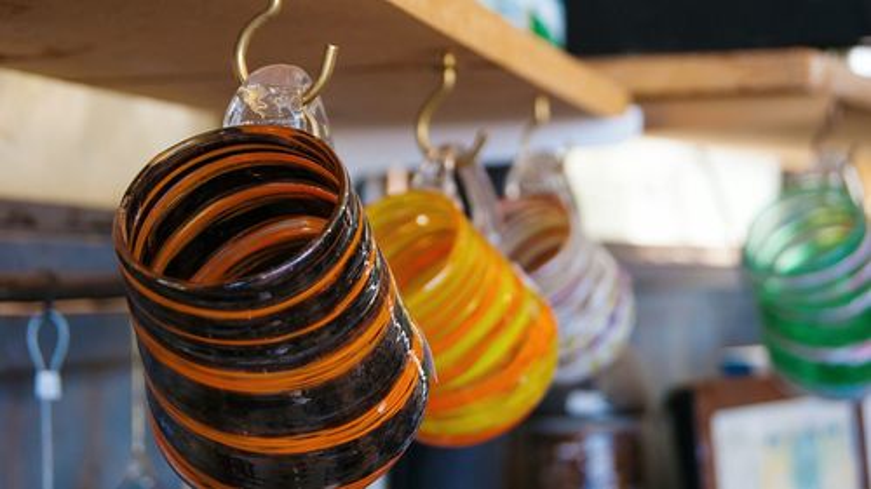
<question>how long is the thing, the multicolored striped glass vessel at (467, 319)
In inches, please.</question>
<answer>4.1 inches</answer>
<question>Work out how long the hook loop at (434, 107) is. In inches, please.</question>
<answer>1.8 inches</answer>
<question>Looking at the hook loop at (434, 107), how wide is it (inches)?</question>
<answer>1.1 inches</answer>
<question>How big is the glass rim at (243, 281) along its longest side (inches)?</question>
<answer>3.0 inches</answer>
